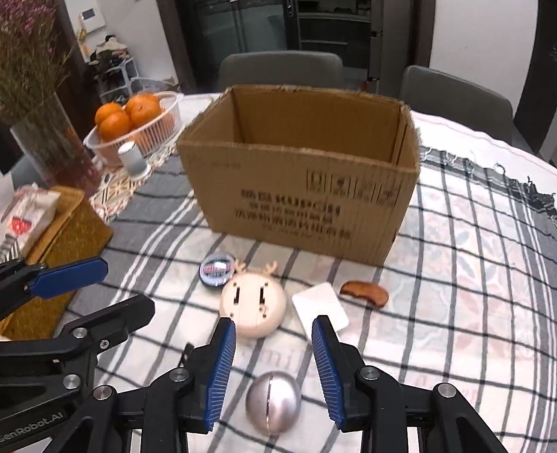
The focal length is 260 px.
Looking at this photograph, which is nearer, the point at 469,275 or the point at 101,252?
the point at 469,275

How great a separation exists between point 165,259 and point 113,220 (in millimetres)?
164

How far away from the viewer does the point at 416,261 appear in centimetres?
30.3

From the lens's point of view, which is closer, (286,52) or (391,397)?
(391,397)

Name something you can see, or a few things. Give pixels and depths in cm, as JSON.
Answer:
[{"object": "beige deer-shaped disc", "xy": [253, 306], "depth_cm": 25.1}, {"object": "round tin", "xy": [217, 270], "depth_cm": 30.0}, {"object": "white charger", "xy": [320, 306], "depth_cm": 25.6}, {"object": "open cardboard box", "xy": [303, 200], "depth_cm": 25.1}, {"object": "brown comb", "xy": [364, 293], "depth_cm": 27.2}]

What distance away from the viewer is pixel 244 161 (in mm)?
235

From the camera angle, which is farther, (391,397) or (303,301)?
(303,301)

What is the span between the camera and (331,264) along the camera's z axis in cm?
31.2

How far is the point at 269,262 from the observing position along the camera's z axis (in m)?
0.32

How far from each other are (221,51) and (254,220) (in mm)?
1680

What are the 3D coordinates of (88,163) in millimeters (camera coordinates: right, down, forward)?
(-406, -150, 453)

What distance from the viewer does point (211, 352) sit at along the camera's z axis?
87mm

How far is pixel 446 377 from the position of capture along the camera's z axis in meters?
0.21

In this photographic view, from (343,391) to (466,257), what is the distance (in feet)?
1.10

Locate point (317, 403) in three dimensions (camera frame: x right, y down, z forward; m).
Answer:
(0.039, 0.169, 0.211)

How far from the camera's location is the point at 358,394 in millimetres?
65

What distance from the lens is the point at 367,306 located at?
0.895 ft

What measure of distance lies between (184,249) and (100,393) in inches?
11.89
